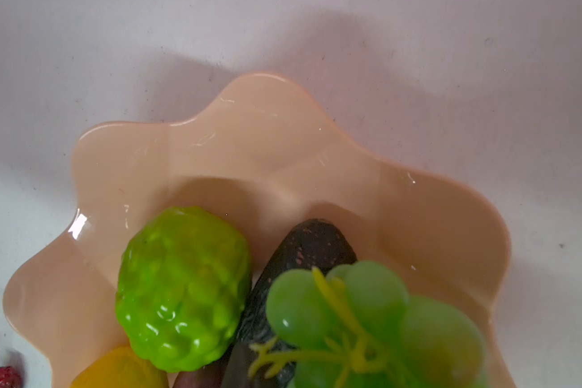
if the fingers only open to 28mm, is the bumpy lime-green ball narrow enough for them? (Y/N)
N

With respect to the picture, does the bumpy lime-green ball head down or up to reach the scalloped peach-pink bowl located at (260, 160)?
up

Should the bumpy lime-green ball be slid right or left to be centred horizontally, assuming the camera doesn't move?
right

